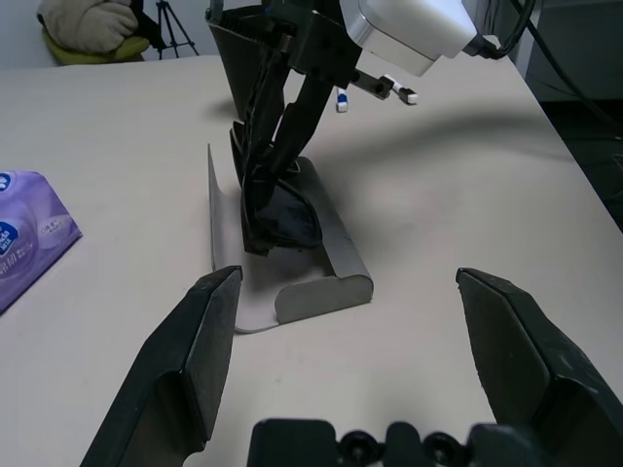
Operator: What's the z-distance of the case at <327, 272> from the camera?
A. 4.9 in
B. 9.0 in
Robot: B
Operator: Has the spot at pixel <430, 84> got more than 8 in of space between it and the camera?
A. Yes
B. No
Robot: A
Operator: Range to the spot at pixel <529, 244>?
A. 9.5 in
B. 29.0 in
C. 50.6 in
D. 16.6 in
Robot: A
